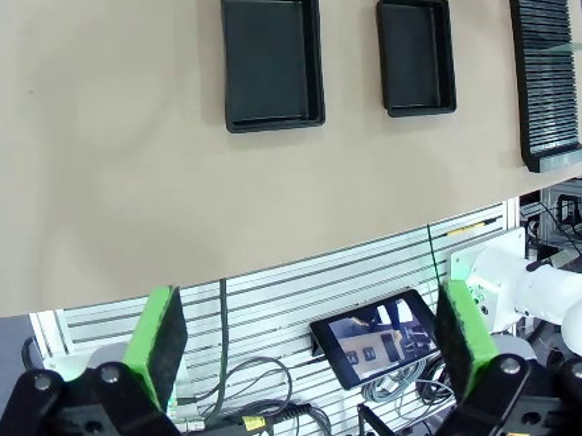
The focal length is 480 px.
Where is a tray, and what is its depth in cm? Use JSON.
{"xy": [273, 45], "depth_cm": 63.7}
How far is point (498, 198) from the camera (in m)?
0.850
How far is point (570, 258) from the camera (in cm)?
214.5
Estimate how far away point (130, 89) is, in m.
0.558
